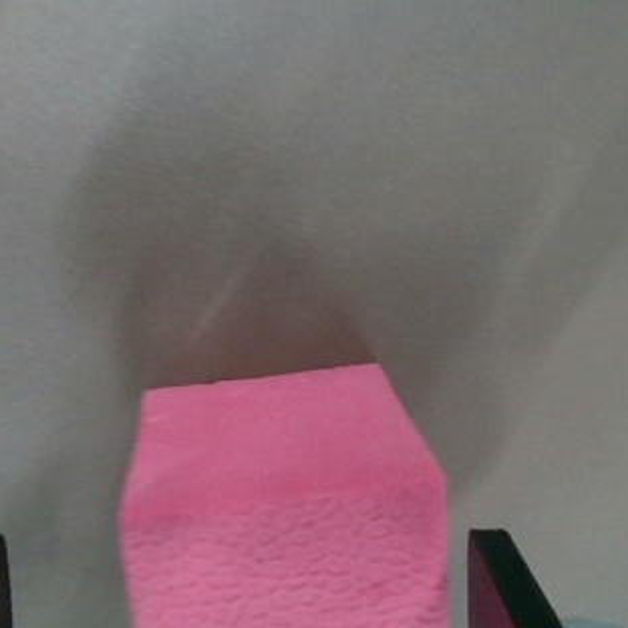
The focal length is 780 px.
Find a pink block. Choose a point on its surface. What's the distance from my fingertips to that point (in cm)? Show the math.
Where the fingertips would meet: at (239, 544), depth: about 16.4 cm
Pink block: at (282, 514), depth: about 13.6 cm
Forward = object depth - fingertip depth = 13.6 - 16.4 = -2.8 cm
Right of the fingertips: about 0.9 cm
Down from the fingertips: about -1.5 cm
Distance = sqrt(forward^2 + right^2 + down^2) = sqrt((-2.8)^2 + 0.9^2 + (-1.5)^2) = 3.3 cm
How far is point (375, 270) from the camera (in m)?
0.188
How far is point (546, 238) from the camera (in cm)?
19.0
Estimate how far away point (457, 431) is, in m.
0.200
